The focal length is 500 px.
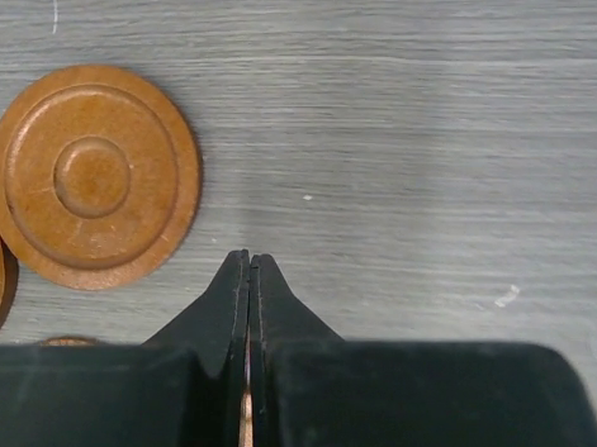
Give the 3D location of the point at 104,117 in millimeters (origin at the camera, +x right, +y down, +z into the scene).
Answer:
(-94, -51, 232)

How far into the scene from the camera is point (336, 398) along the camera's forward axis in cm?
3.3

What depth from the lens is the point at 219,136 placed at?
0.239 m

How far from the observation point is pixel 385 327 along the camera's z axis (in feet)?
0.792

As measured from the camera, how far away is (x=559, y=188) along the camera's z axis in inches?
9.19

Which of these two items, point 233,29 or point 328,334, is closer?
point 328,334

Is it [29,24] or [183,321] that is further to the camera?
[29,24]

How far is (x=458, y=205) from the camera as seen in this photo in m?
0.236

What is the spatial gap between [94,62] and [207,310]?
193mm

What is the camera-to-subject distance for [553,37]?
0.229 meters

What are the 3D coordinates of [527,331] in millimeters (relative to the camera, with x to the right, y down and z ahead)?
(105, 49, 238)

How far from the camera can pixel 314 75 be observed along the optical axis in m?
0.235

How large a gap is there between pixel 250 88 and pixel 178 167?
5.2 cm

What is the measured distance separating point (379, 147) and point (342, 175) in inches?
0.84

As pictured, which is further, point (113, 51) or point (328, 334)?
point (113, 51)

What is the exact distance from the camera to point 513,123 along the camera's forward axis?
23.3 centimetres

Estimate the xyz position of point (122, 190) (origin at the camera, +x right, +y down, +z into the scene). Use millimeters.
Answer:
(-85, -16, 234)

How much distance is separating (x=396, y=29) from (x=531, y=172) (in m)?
0.090

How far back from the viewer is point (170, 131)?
228 millimetres

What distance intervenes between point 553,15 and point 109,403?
0.257m

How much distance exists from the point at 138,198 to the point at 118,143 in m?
0.028
